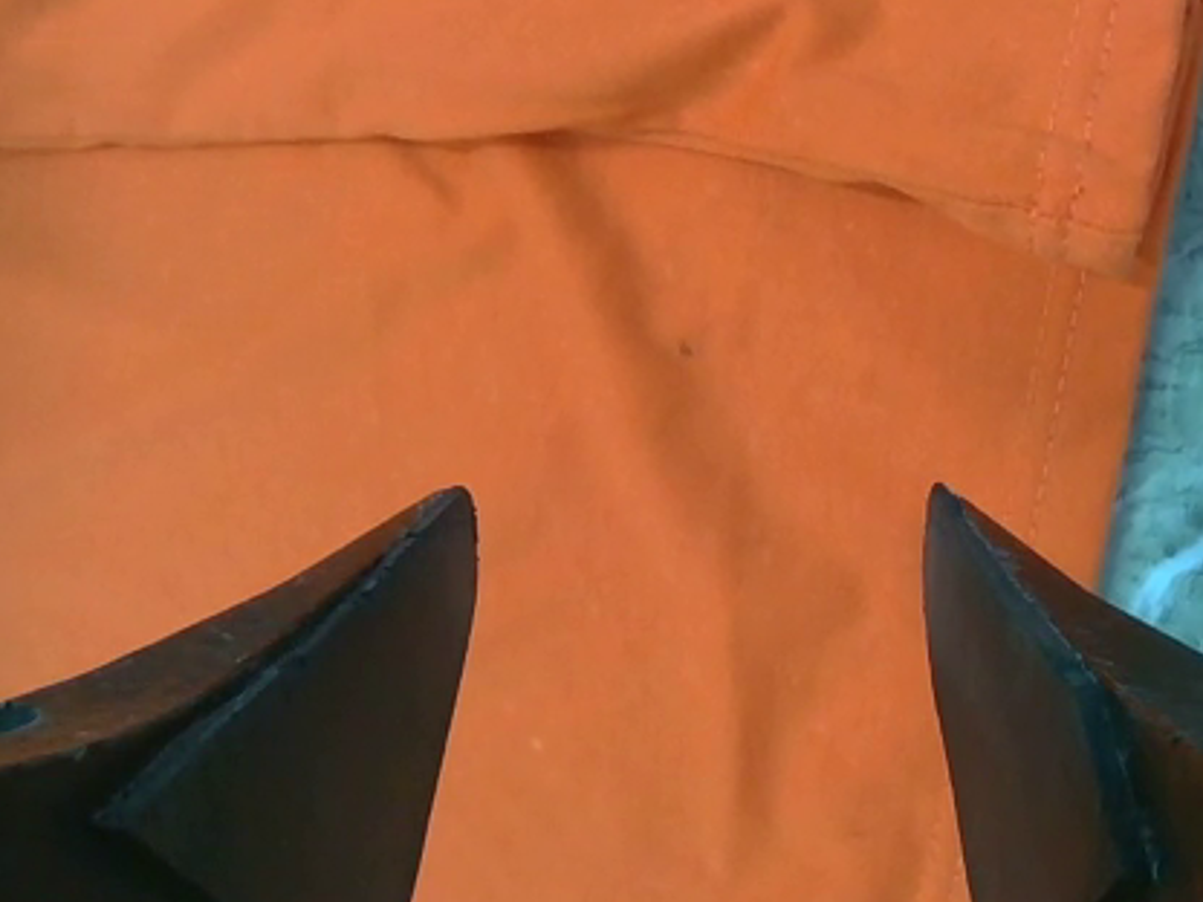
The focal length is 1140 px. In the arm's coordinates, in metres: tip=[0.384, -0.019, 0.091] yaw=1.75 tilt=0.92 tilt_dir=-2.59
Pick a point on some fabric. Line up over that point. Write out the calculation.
Fabric: at (649, 145)
Going straight down, the gripper lands at: (881, 460)
Error right in the picture ≈ -0.050 m
Error up in the picture ≈ 0.063 m
Picture right, in the arm's axes = (cos(yaw), sin(yaw)) = (cos(1.75), sin(1.75)) = (-0.178, 0.984)
Picture up, in the arm's axes = (-sin(yaw), cos(yaw)) = (-0.984, -0.178)
Move = error right · picture right + error up · picture up = -0.050 · (-0.178, 0.984) + 0.063 · (-0.984, -0.178) = (-0.053, -0.060) m
Target = tip + move = (0.384, -0.019) + (-0.053, -0.060) = (0.331, -0.079) m
Length of the move = √((-0.053)² + (-0.060)²) = 0.080 m
Lined up already (within 0.02 m)? 0.080 ≥ 0.02, so no
